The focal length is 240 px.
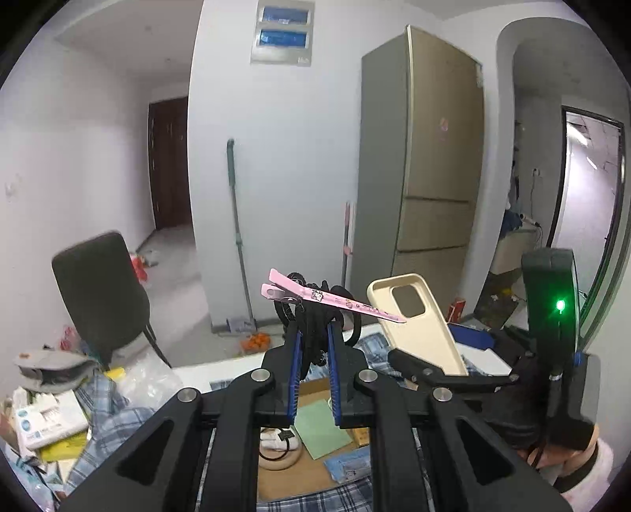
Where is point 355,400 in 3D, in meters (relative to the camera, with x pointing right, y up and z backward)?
(0.013, -0.044, -0.070)

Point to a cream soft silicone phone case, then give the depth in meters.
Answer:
[418, 323], 0.215 meters

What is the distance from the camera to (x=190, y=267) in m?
2.378

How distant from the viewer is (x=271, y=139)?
44.20 inches

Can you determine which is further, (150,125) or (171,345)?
(150,125)

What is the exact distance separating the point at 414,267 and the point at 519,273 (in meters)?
1.892

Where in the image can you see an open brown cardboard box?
(316,477)

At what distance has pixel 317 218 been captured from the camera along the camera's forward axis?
138.7 centimetres

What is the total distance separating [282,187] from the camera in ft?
4.104

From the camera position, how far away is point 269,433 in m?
0.279

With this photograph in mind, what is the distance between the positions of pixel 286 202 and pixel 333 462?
1.227 meters

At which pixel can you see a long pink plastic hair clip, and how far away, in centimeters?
(331, 299), 12.4 centimeters

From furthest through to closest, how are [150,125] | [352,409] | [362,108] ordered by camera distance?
[150,125]
[362,108]
[352,409]

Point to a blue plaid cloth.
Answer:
[118,422]

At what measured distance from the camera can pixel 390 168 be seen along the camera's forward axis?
1.004 metres

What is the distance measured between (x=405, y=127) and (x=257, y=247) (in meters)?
0.989

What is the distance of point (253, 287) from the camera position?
1.440 m

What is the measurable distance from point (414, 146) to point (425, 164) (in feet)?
0.324

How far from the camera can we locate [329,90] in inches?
42.27

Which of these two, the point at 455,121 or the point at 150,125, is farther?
the point at 150,125

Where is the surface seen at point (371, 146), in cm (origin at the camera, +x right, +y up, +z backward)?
(29.3, 62.0, -112.8)
